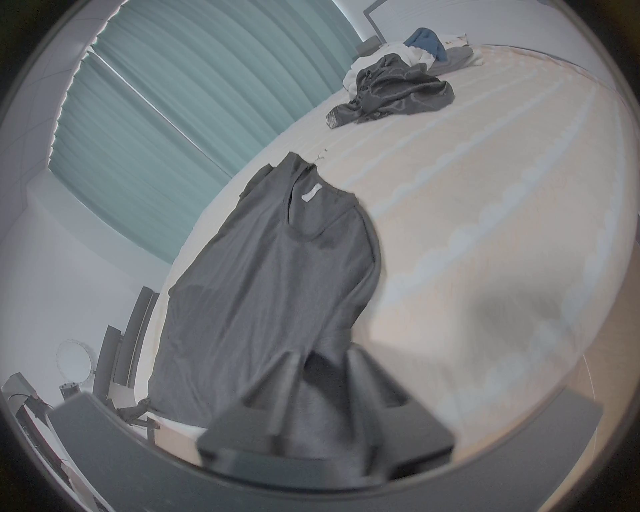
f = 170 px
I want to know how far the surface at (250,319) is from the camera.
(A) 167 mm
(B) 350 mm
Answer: (A)
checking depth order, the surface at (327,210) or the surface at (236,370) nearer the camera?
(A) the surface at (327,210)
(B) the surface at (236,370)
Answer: (B)
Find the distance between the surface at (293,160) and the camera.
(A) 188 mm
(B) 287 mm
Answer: (B)
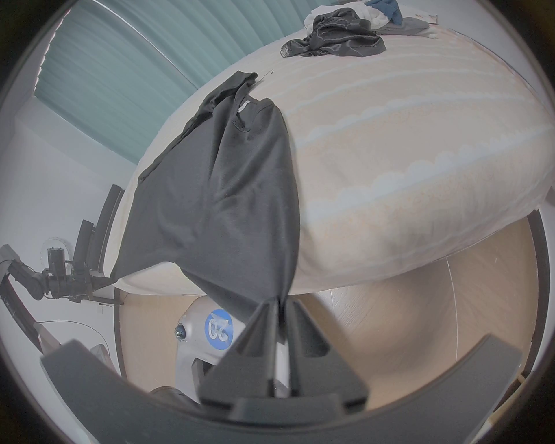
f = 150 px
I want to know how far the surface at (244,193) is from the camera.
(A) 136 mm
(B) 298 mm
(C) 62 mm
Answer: (A)
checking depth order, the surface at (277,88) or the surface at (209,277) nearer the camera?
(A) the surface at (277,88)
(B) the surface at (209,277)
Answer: (B)
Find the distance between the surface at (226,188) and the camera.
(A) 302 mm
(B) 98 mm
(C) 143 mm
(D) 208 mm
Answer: (C)
